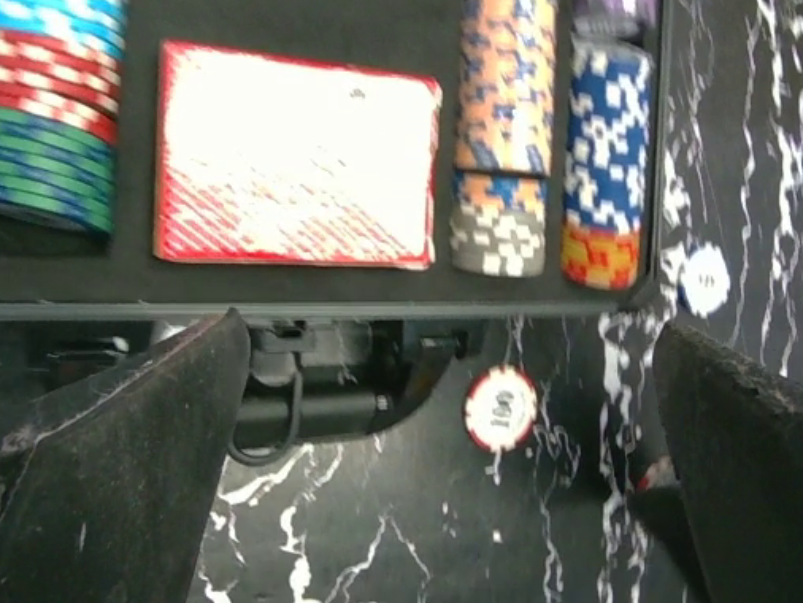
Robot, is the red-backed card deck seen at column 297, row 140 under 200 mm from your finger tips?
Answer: yep
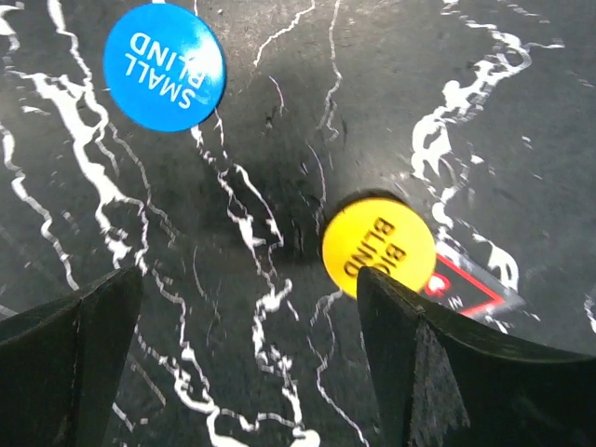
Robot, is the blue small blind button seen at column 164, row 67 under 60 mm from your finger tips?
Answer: nope
